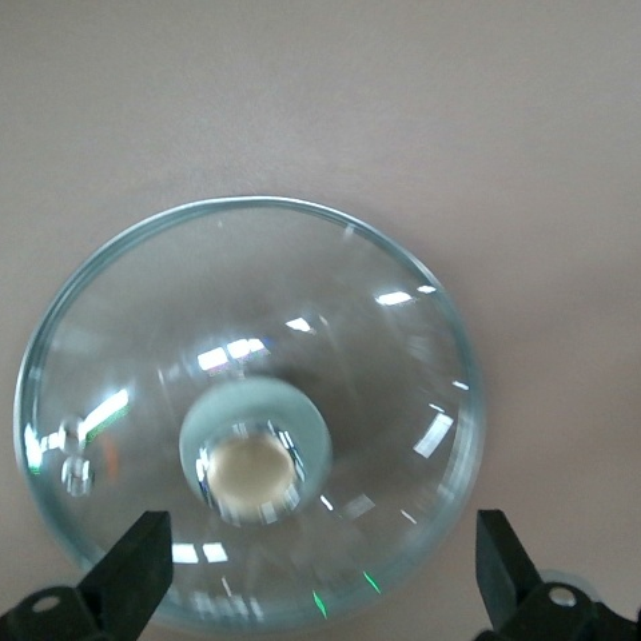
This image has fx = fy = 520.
Which way is the lid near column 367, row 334, left or right of the gripper jaws? The lid? right.
In the end effector frame, what up/down move lines me up with the lid? 4.8 cm up.
how far forward along the gripper's axis is the lid relative to the finger tips 11.7 cm ahead.
